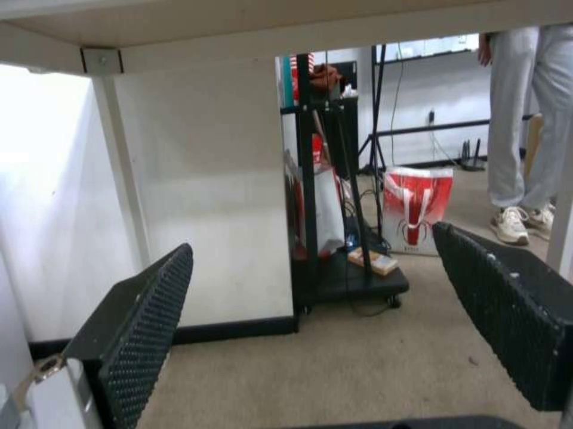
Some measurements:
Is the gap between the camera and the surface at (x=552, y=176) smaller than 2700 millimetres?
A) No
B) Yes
B

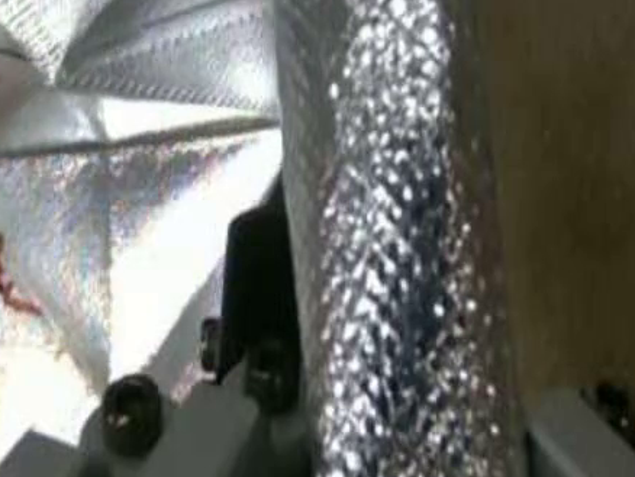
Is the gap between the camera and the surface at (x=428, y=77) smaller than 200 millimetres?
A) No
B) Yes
B

